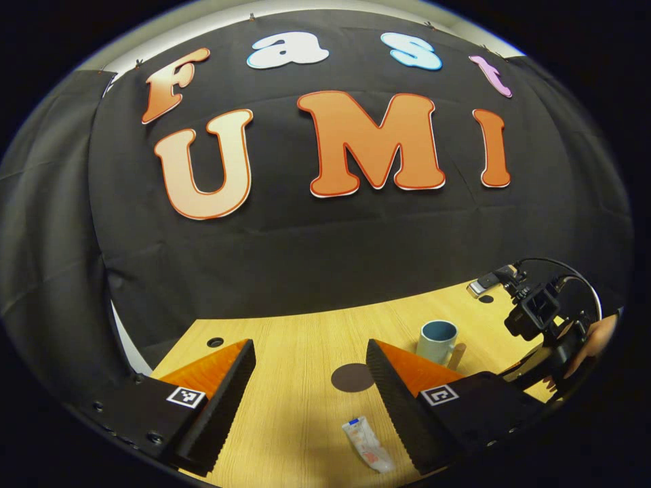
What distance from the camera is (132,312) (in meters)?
0.63

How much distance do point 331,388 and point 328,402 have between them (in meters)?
0.04

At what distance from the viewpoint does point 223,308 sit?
0.64 m

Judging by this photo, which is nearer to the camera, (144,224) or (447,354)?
(447,354)

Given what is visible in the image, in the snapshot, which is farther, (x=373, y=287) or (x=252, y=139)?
(x=373, y=287)

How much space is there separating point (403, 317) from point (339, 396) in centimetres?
33.1

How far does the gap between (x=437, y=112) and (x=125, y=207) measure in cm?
109.7

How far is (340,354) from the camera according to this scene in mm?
462

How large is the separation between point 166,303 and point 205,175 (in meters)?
0.55

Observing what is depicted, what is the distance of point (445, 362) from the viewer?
334 mm

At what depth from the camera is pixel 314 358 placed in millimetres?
456

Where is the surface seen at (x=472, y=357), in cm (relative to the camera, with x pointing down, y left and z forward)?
(29.3, -35.2, 35.0)

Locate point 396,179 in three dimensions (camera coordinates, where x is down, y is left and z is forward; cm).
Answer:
(-19.3, -19.1, 53.5)

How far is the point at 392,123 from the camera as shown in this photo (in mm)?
482

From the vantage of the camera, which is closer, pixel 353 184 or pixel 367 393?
pixel 367 393

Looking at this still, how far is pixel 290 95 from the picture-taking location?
451mm

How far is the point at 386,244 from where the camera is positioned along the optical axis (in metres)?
0.60

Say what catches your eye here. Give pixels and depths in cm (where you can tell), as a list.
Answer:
- pale ceiling strip [309,7]
- black cloth wall [295,264]: 60.1 cm
- toothpaste [368,444]
